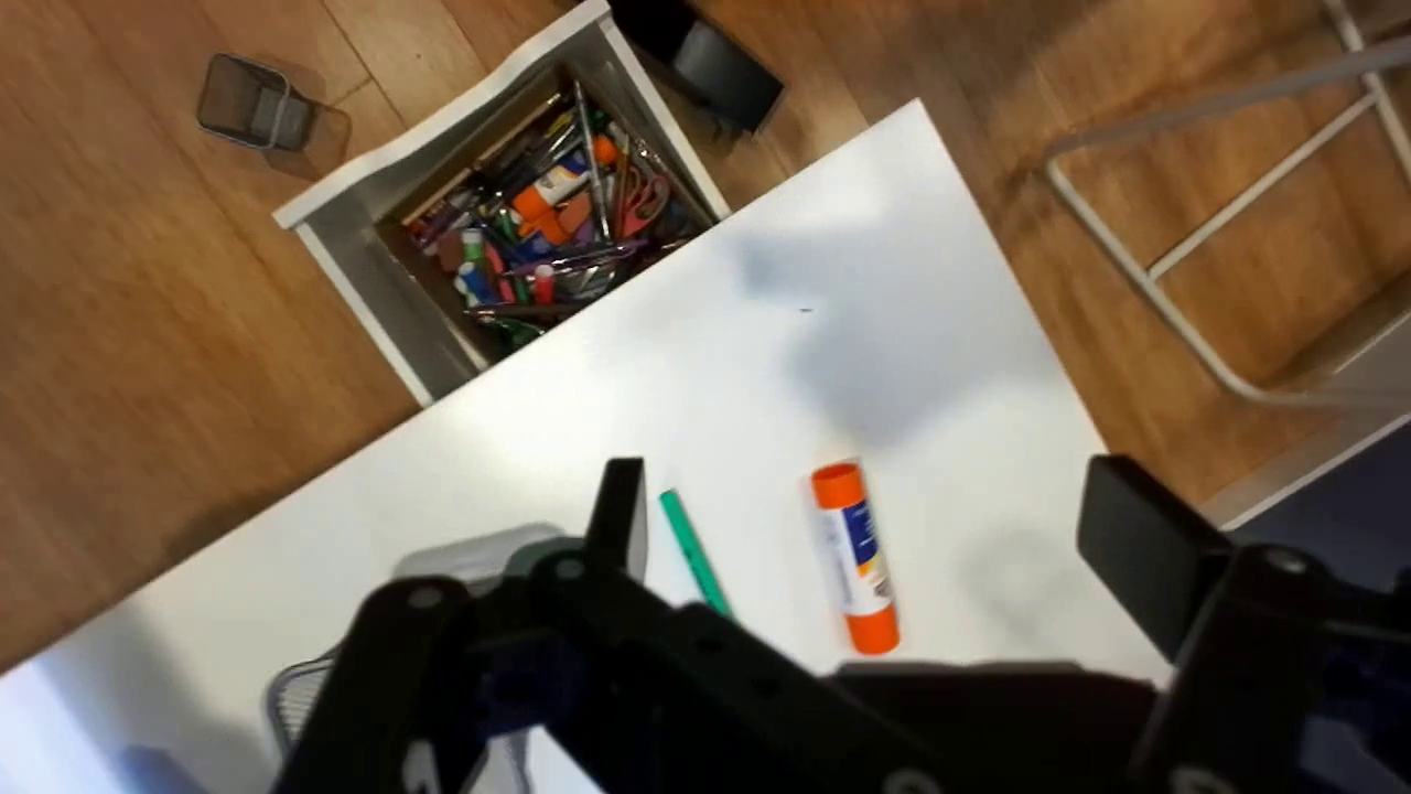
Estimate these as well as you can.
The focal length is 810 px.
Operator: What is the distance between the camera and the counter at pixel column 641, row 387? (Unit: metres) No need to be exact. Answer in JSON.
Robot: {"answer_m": 0.44}
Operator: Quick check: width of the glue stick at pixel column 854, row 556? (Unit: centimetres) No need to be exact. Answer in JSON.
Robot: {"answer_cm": 3}
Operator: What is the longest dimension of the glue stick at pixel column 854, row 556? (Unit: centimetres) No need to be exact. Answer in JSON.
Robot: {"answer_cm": 11}
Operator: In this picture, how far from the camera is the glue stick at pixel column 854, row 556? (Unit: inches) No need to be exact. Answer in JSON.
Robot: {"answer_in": 17}
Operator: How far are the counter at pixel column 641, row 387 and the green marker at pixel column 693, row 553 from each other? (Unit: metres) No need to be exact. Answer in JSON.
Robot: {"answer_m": 0.10}
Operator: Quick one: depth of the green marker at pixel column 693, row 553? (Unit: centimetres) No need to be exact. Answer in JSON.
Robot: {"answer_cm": 45}
